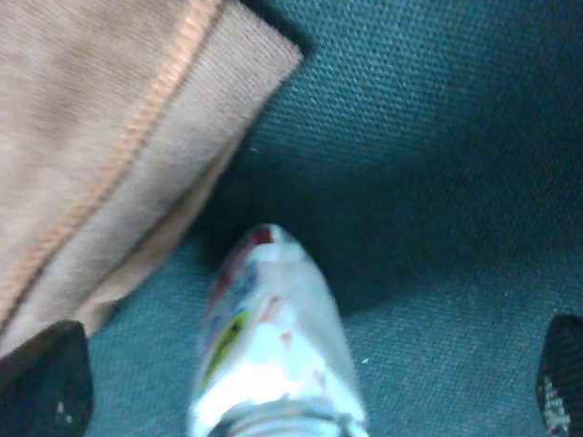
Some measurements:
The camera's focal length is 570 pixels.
depth at the jar at (272, 347) (centimeters) ... 12
the towel at (84, 131) distance to camera (centimeters) ... 13
nearer the camera, the spot at (214, 347) or the spot at (367, 87) ... spot at (214, 347)
sensor-to-spot at (277, 40) distance (centimeters) ... 13
sensor-to-spot at (347, 15) distance (centimeters) ... 14
depth order the spot at (544, 156) vs the spot at (327, 342) - farther ... spot at (544, 156)
